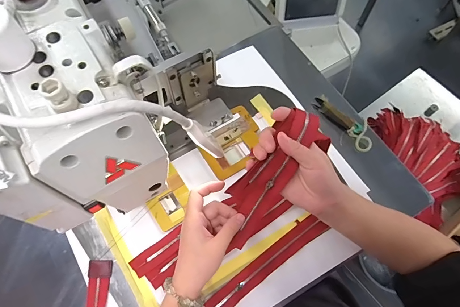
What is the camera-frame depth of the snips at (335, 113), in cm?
51.9
